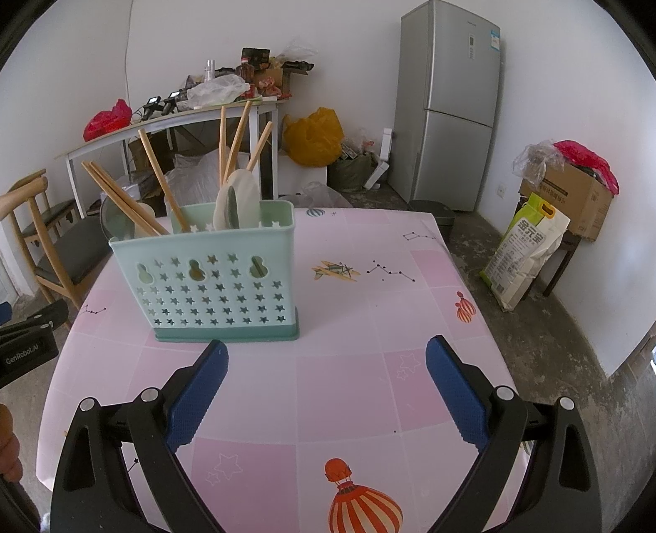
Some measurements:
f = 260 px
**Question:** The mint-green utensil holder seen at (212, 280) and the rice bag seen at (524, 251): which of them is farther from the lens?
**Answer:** The rice bag

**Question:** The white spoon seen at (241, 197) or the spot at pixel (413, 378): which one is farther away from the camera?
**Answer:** The spot at pixel (413, 378)

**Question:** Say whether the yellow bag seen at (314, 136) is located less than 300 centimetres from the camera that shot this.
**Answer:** Yes

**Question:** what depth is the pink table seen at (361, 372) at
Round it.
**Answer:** 26 centimetres

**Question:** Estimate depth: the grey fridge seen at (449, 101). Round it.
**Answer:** 130 centimetres

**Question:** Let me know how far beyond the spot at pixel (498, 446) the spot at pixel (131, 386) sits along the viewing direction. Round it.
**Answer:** 16 centimetres

